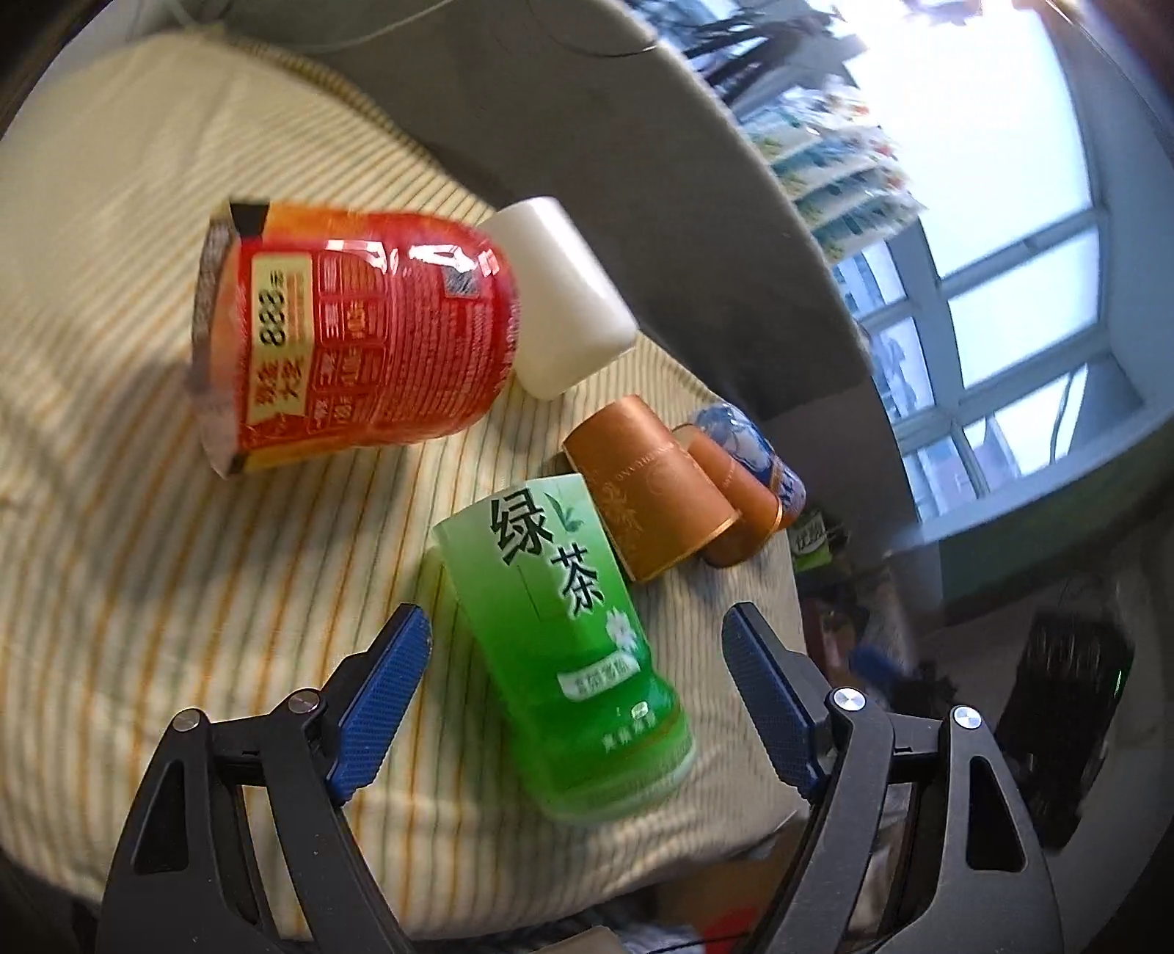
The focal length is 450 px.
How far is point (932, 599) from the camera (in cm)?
108.1
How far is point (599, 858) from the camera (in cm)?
15.8
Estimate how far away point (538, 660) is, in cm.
13.4
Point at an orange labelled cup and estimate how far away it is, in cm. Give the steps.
Location: (658, 505)
Edges: (594, 414), (689, 555)
Size in pixels = √((689 − 594)² + (555 − 414)²) = 170 px
True size ≈ 8.3 cm
Distance from the camera = focal length × true size / size in pixels = 450 × 8.3 / 170 = 22.0 cm
